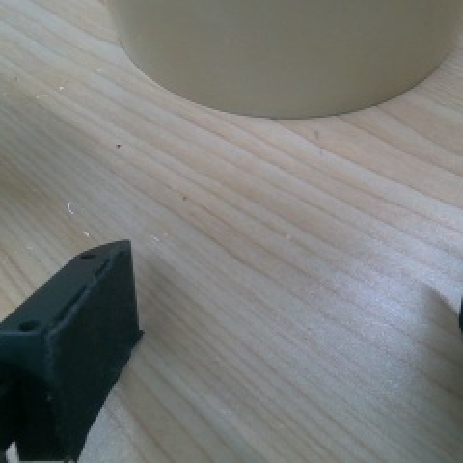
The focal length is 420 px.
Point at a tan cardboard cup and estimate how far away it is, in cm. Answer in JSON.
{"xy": [274, 58], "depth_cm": 11.4}
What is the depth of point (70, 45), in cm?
15.3
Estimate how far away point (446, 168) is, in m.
0.124
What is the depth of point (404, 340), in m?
0.100
